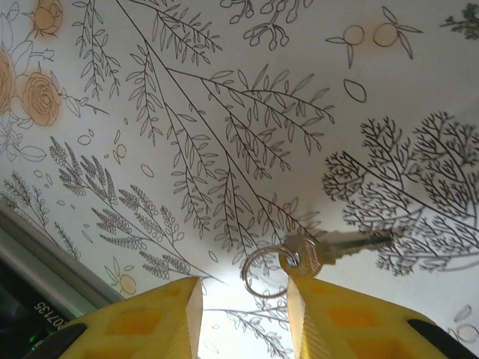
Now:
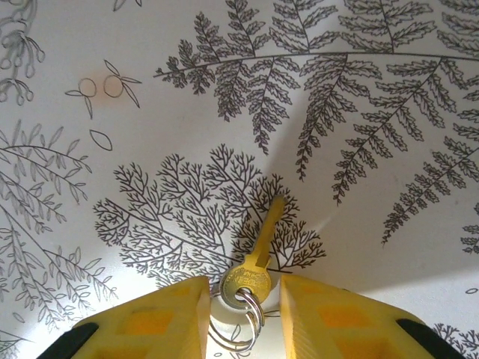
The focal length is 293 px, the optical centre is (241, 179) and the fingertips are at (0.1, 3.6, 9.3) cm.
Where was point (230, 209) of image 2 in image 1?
out of view
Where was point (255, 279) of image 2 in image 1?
out of view
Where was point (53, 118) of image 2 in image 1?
[305, 65]
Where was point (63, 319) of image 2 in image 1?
[259, 266]
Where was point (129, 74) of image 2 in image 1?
[410, 22]
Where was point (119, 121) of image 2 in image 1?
[382, 72]
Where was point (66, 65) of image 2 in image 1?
[335, 11]
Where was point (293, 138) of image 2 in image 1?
out of view
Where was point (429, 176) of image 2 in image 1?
out of view
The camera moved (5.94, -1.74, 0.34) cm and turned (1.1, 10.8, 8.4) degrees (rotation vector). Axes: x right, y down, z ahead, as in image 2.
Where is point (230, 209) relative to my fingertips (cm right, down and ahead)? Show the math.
Match in image 1: out of view, so can't triangulate
Estimated depth ≈ 9.1 cm
Right of the camera = (x - centre x) * depth / focal length = (230 - 241) * 9.1 / 293 = -0.3 cm
Down from the camera = (y - centre y) * depth / focal length = (209 - 179) * 9.1 / 293 = 0.9 cm
From the fingertips = (right, down, depth) - fingertips = (-0.3, 0.9, 9.1) - (0.1, 3.6, 9.3) = (-0.4, -2.7, -0.2) cm
Between the fingers? no
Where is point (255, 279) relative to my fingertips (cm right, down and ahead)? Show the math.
Match in image 1: out of view, so can't triangulate
Estimated depth ≈ 9.2 cm
Right of the camera = (x - centre x) * depth / focal length = (255 - 241) * 9.2 / 293 = 0.4 cm
Down from the camera = (y - centre y) * depth / focal length = (279 - 179) * 9.2 / 293 = 3.1 cm
From the fingertips = (right, down, depth) - fingertips = (0.4, 3.1, 9.2) - (0.1, 3.6, 9.3) = (0.3, -0.5, -0.1) cm
Between the fingers? yes
